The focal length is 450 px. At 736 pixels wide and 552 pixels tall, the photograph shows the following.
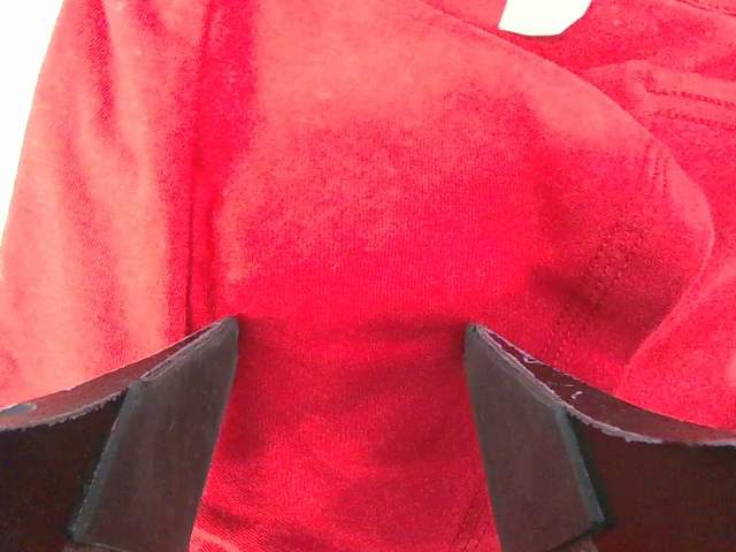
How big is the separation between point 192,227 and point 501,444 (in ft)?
0.37

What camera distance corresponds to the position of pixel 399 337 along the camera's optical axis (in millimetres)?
145

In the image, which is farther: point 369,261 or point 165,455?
point 369,261

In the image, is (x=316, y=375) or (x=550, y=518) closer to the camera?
(x=550, y=518)

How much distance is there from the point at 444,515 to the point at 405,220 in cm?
10.2

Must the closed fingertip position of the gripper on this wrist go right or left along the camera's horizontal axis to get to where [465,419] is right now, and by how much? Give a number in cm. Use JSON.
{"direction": "right", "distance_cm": 3.9}

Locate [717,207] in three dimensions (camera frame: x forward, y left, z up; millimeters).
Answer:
(142, -112, 23)

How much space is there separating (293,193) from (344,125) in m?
0.03

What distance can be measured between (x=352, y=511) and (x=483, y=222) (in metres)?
0.11

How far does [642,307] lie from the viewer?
0.14 meters

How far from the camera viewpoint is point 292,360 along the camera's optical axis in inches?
5.77

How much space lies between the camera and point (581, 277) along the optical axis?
141 millimetres

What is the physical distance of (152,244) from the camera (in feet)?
0.47

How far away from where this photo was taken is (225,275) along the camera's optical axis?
0.478 feet

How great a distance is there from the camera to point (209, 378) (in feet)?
0.41

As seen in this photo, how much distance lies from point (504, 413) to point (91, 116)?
0.15m

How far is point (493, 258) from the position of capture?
0.14 m

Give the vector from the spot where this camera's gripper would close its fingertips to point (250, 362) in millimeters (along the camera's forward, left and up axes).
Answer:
(0, 33, -10)

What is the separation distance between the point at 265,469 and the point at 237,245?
7.5cm

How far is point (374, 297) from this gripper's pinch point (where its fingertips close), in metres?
0.02

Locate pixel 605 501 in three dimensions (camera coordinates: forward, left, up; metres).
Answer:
(0.061, -0.033, -0.030)

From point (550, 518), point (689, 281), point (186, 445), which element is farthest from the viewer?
point (689, 281)

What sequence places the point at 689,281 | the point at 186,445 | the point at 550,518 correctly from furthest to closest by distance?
the point at 689,281, the point at 186,445, the point at 550,518

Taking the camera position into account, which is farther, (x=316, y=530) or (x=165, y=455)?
(x=316, y=530)

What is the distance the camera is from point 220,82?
145 mm

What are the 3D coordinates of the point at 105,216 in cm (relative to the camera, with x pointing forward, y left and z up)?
(14.6, 8.6, 2.0)

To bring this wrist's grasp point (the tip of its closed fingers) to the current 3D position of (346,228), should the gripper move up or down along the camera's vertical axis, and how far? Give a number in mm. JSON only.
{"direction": "up", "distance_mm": 33}
